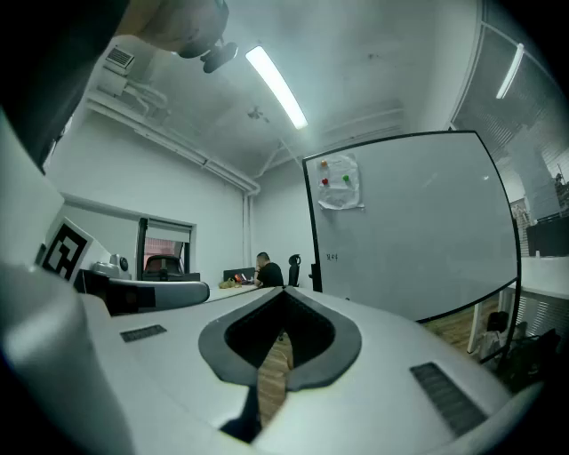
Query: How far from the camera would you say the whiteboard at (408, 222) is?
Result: About 17.4 inches.
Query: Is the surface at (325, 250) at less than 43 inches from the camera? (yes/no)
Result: Yes.
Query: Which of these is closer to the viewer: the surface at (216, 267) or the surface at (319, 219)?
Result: The surface at (319, 219).
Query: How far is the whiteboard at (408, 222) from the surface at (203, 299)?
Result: About 27.0 inches.
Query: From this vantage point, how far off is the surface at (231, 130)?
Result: About 84.7 inches.
